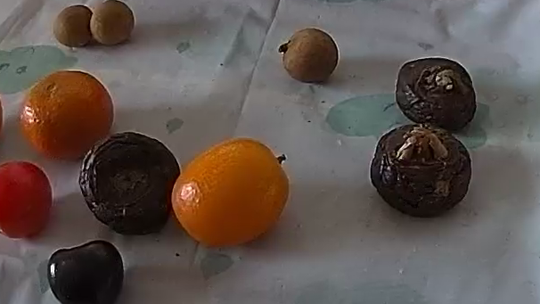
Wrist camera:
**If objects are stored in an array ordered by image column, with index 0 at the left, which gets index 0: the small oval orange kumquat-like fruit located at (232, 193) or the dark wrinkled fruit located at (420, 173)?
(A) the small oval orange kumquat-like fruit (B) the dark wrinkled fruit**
A

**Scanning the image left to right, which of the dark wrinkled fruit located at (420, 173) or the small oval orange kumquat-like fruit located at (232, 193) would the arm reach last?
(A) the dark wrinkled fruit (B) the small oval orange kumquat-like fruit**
A

